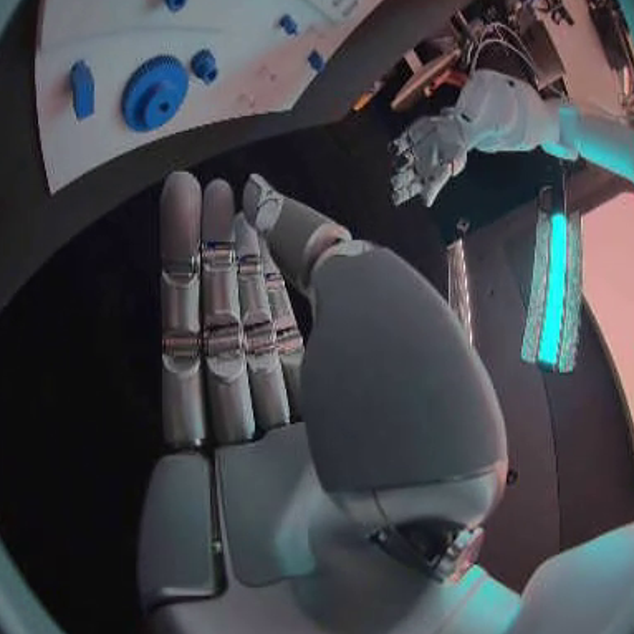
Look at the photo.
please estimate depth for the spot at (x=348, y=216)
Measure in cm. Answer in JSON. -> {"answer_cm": 116.9}
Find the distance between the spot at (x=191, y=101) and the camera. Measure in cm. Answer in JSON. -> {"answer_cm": 16.6}
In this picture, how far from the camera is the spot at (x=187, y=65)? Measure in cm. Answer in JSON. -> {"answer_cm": 12.4}
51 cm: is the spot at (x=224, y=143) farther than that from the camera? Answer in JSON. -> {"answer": false}
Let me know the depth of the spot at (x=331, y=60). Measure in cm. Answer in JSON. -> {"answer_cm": 28.5}
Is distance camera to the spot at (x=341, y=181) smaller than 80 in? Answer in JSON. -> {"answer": true}
